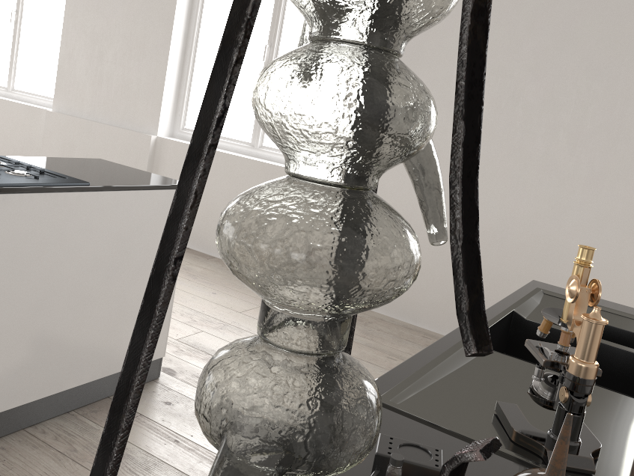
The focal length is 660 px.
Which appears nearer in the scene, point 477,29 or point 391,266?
point 477,29

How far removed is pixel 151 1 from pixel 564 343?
5.21 m

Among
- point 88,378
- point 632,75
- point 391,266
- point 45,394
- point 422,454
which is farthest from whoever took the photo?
point 632,75

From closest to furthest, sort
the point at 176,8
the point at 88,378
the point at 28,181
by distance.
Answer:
the point at 28,181
the point at 88,378
the point at 176,8

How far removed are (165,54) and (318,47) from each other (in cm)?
542

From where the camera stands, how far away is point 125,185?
251cm

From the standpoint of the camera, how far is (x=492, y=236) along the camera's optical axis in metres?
4.17

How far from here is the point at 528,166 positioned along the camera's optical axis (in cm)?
402

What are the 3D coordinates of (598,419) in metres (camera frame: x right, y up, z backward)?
(0.47, -0.30, -1.13)

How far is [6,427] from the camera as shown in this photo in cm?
233

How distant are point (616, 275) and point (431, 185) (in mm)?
3828

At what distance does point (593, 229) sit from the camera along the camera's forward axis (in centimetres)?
387

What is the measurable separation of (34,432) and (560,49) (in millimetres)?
3378

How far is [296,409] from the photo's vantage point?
32 cm

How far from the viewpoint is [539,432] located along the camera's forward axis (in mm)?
986

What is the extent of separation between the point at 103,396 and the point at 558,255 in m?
2.69

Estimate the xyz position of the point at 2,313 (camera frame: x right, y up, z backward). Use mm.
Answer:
(-1031, -248, -2186)

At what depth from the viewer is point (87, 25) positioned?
581 cm

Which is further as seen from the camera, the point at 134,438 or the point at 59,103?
the point at 59,103

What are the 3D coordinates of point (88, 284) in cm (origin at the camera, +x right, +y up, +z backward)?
(-85, -17, -248)

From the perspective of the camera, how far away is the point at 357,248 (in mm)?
297

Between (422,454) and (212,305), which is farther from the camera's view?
(212,305)

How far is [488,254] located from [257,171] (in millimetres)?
1854
